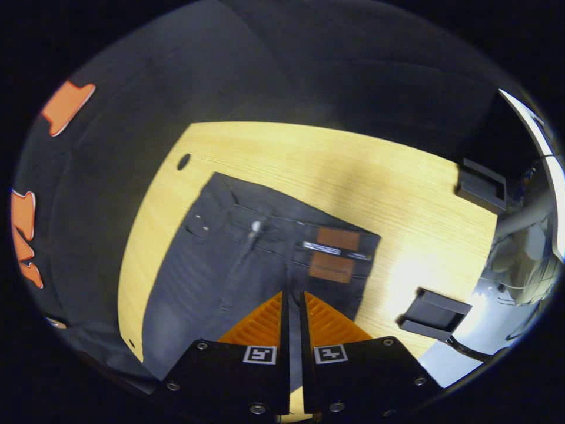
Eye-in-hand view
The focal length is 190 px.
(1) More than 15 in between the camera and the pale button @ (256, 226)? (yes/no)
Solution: No.
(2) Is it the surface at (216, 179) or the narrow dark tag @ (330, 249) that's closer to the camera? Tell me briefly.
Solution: The narrow dark tag @ (330, 249).
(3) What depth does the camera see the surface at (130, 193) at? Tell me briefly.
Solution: Roughly 17.8 in from the viewpoint.
